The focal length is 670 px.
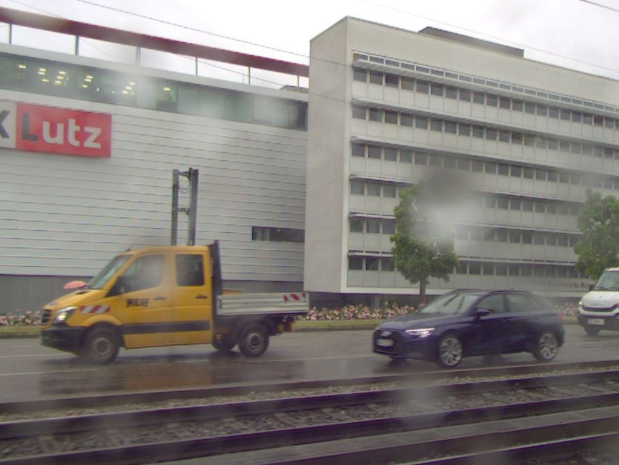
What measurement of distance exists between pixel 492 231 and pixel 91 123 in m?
42.7

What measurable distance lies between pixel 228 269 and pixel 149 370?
2585 millimetres

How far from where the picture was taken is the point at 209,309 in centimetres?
1400

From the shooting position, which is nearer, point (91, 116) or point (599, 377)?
point (599, 377)

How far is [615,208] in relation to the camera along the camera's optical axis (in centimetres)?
3834

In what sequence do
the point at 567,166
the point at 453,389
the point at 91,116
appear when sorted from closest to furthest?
the point at 453,389, the point at 91,116, the point at 567,166

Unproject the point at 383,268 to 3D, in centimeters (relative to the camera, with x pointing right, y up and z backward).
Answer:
(711, -337, -6401)

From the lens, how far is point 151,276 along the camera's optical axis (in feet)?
43.9

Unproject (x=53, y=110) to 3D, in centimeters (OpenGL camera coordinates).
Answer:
(-2511, 1148, -6631)

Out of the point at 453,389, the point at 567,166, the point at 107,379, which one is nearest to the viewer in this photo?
the point at 453,389

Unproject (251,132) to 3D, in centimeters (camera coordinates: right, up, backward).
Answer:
(-654, 1095, -7656)

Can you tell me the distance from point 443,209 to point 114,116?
45731 mm

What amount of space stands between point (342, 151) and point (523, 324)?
1961 inches

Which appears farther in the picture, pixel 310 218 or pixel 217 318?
pixel 310 218

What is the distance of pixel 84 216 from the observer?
222 feet

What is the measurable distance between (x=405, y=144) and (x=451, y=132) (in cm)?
605

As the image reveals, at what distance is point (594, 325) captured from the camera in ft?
68.7

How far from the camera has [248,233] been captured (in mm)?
75819

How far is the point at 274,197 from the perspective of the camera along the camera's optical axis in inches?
3051

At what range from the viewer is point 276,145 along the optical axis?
256 feet

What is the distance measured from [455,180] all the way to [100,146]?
3622cm

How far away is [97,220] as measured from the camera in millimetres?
68294

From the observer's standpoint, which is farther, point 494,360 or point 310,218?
point 310,218
